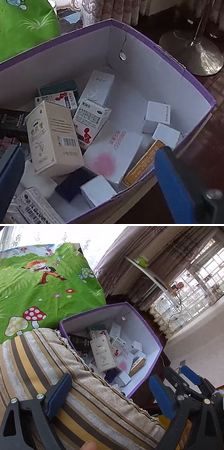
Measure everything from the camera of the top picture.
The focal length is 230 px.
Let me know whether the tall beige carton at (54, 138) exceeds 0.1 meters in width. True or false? false
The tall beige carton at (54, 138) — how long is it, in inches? Estimated 4.2 inches.
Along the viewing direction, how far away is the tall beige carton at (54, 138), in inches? Roughly 11.2 inches.
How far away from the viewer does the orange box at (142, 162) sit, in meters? That's 0.294 meters.
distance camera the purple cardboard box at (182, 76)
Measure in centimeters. I'd estimate 32.9 centimeters.
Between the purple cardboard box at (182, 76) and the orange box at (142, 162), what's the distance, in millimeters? Estimated: 144 millimeters.
